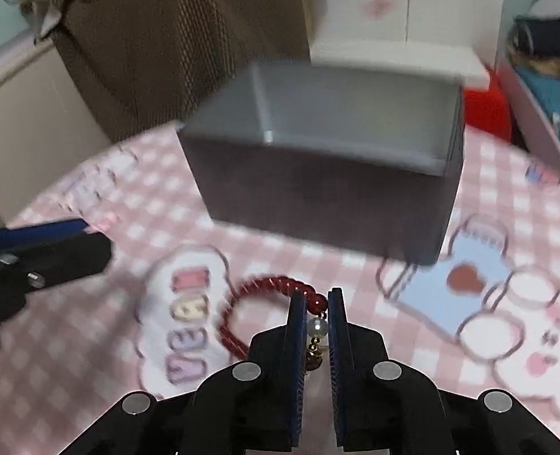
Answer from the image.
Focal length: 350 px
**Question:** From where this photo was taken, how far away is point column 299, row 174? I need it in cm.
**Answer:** The depth is 16.3 centimeters.

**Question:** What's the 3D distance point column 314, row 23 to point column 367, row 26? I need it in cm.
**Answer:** About 21.6 centimeters apart.

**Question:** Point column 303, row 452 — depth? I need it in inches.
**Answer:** Approximately 5.0 inches.

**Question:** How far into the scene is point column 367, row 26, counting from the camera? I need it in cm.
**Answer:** 121.4 centimeters, roughly.

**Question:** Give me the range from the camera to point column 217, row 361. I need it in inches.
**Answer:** Depth: 6.4 inches.

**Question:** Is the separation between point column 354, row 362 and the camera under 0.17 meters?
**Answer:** Yes

